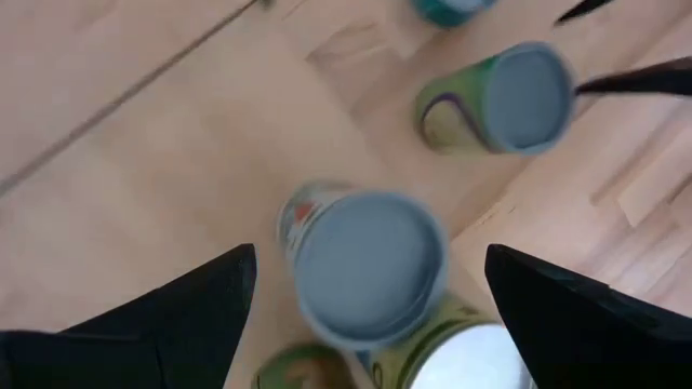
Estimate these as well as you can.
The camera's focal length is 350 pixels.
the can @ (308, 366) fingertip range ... 121mm.
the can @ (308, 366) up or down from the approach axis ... Down.
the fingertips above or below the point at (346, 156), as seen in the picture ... Below.
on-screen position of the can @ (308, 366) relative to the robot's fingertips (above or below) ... Below.
